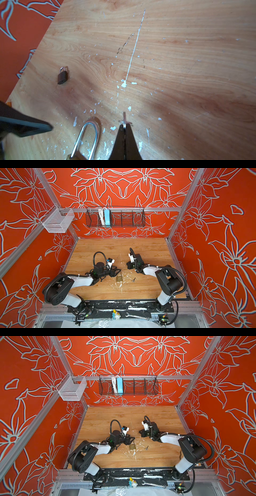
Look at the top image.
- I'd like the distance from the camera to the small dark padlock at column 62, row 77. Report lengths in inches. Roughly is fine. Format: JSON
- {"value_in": 10}
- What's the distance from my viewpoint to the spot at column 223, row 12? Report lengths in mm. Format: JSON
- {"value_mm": 139}
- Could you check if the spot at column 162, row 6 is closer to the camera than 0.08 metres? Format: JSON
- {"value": false}
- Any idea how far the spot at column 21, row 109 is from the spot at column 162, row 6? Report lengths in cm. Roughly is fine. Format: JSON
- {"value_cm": 55}
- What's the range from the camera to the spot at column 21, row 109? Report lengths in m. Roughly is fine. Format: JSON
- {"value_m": 0.34}
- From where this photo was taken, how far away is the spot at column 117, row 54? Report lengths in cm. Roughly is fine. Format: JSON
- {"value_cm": 21}
